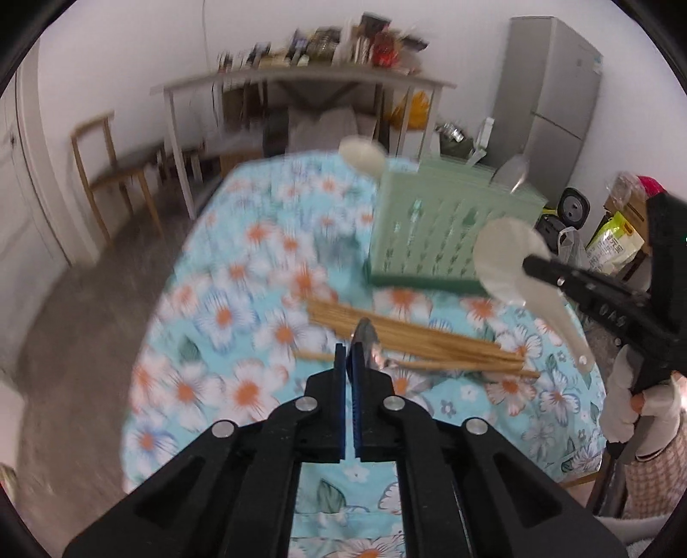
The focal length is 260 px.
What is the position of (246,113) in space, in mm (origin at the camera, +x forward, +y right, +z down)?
(1357, -634, -1140)

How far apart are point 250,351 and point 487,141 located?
2317 millimetres

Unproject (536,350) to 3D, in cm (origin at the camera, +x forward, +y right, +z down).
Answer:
(25.1, 23.3, 7.4)

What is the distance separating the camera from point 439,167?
0.254 meters

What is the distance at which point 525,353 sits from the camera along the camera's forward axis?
0.248 m

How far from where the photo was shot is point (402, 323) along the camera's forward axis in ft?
0.830

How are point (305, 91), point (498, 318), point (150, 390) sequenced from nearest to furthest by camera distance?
point (150, 390)
point (498, 318)
point (305, 91)

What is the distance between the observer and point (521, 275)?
0.187 m

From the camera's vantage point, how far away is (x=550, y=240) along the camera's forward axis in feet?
4.144

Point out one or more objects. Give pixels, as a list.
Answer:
- grey fridge (554,99)
- yellow bag (614,241)

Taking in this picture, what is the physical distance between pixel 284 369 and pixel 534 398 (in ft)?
0.854

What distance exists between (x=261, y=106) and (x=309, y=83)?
42.1 centimetres

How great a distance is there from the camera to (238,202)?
0.393m

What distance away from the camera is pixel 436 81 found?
68.0cm

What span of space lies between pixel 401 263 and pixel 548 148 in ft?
6.649

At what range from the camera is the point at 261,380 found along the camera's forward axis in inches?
8.31

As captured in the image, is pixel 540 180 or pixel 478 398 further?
pixel 540 180

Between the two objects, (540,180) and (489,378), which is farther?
(540,180)
